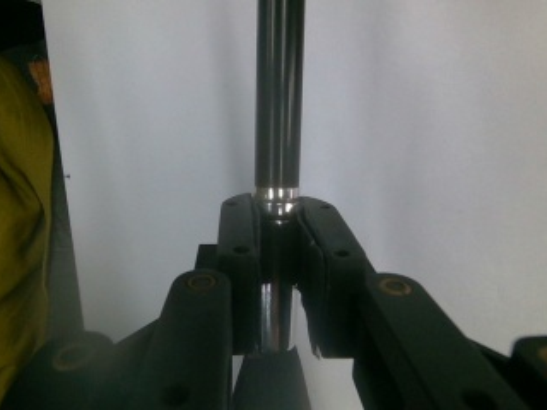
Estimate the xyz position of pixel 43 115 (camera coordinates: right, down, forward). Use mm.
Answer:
(-174, -68, 266)

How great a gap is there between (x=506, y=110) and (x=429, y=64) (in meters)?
0.038

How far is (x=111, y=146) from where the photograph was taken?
0.174 m

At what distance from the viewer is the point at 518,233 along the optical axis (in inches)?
6.60

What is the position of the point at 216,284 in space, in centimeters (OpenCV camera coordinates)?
(-1.1, 1.5, 6.8)

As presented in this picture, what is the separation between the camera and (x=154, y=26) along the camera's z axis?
0.574 ft

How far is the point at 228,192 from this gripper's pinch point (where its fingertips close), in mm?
64

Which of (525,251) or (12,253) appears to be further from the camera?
(12,253)

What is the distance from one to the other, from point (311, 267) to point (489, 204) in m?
0.123

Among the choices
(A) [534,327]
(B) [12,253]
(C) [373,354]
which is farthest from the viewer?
(B) [12,253]

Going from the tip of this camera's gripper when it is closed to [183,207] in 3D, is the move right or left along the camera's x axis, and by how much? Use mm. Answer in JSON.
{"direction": "left", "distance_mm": 42}

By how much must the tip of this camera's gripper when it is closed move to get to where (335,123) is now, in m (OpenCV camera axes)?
(0.029, -0.043, 0.059)

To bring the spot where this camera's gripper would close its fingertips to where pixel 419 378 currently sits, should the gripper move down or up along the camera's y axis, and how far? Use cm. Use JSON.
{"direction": "down", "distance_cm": 1.6}

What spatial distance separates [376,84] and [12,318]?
26.5 centimetres

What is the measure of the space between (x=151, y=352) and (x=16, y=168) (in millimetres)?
265

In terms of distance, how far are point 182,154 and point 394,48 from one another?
108 millimetres

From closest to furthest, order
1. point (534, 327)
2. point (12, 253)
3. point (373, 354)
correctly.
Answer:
point (373, 354) < point (534, 327) < point (12, 253)

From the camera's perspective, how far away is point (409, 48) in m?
0.171

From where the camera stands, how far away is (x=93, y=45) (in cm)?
17.6

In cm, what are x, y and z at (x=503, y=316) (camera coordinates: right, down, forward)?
(9.8, 4.8, 16.7)

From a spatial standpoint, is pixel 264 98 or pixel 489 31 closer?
pixel 264 98

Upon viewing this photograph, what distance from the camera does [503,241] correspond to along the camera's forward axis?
6.60 inches

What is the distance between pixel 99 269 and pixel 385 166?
14.2cm

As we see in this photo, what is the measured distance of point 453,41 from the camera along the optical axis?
171mm

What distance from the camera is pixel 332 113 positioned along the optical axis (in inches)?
6.75

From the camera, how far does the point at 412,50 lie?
171 mm

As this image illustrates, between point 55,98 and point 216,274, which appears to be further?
point 55,98
